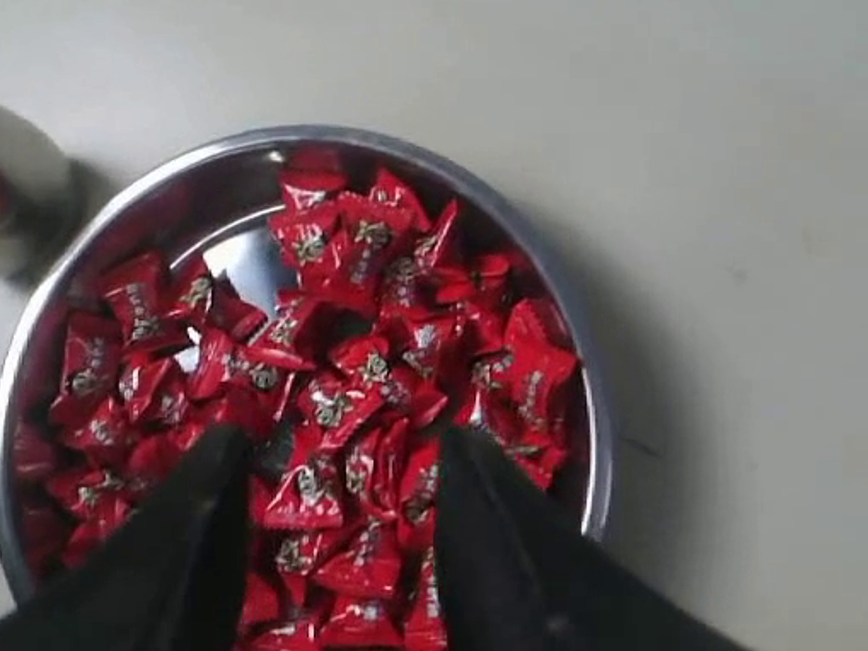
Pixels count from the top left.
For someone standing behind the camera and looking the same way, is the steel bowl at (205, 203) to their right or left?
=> Left
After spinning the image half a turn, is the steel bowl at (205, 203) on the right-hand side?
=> Yes
